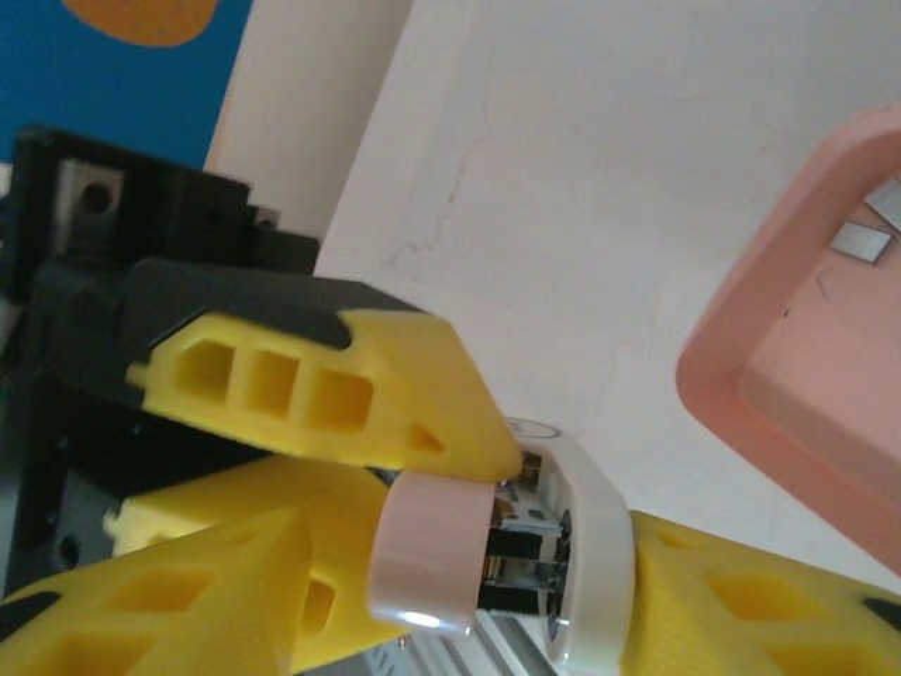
The approach-axis offset between the TCP and the pink tray at (711, 373) is 14 centimeters.
Measured from the fingertips, the stapler at (465, 556) is 2 centimeters away.
Compared with the jaws, the pink tray at (711, 373) is off to the right.
